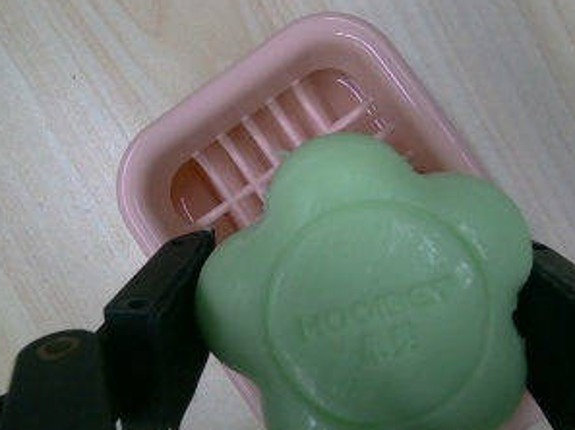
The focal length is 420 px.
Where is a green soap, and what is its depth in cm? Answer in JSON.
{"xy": [357, 295], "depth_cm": 6.7}
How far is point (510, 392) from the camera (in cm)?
7.2
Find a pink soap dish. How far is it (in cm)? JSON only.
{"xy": [322, 82], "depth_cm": 12.2}
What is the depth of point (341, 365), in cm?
6.8
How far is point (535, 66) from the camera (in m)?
0.138
